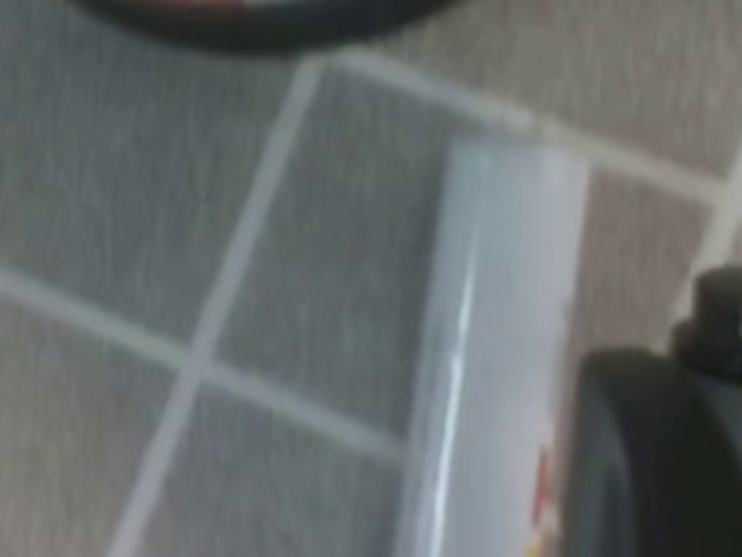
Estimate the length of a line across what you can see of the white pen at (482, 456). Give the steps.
Real size ≈ 1.5 cm
Edge pixels: (408, 447), (551, 466)
Size in pixels = √((551 - 408)² + (466 - 447)²) = 144 px
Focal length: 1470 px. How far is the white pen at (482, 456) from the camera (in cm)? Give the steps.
Distance = focal length · real size / size in pixels = 1470 · 1.5 / 144 = 15.3 cm
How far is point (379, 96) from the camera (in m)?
0.18
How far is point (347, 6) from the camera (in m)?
0.16
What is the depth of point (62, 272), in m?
0.19
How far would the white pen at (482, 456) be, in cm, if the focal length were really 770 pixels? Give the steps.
Distance = focal length · real size / size in pixels = 770 · 1.5 / 144 = 8.0 cm
